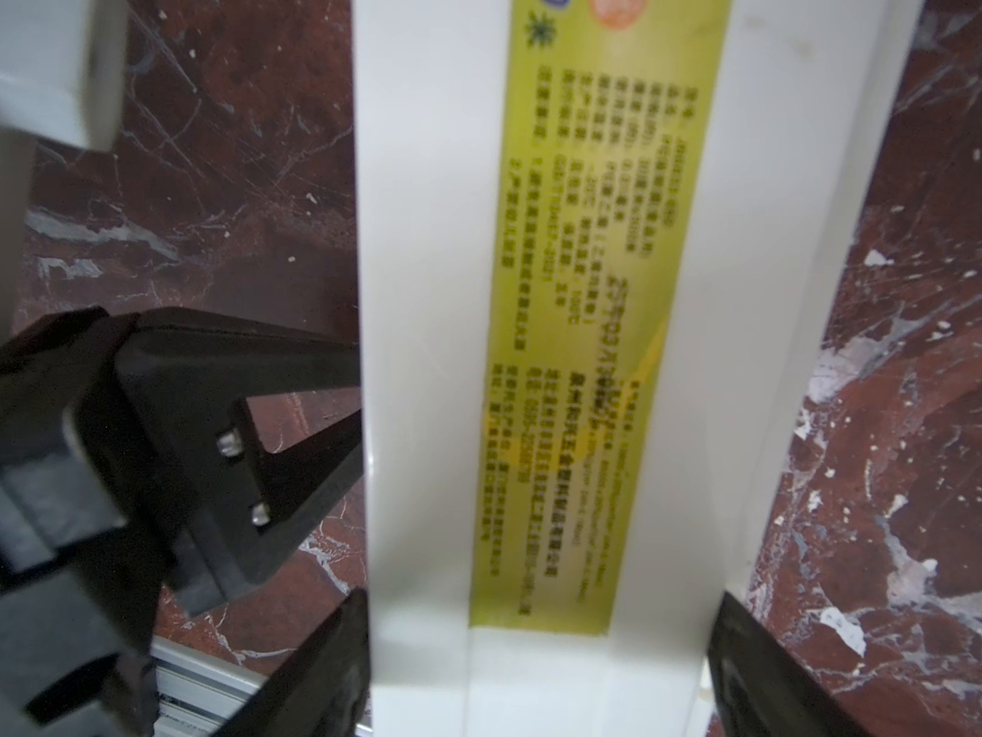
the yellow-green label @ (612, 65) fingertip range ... 9.9 cm
